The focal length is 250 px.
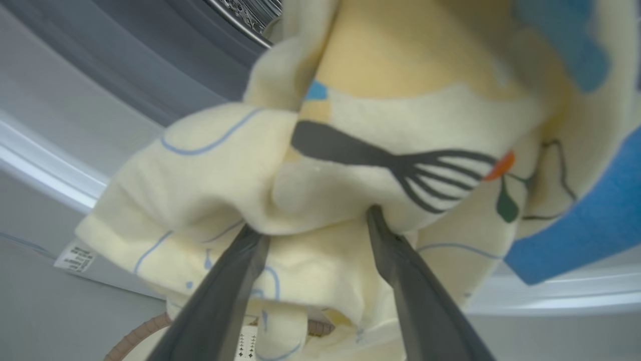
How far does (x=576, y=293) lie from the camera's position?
125mm

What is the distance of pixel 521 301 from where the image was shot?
0.135m

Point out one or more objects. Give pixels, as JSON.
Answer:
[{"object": "grey gasket", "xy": [124, 60]}, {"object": "clothes", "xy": [400, 110]}]
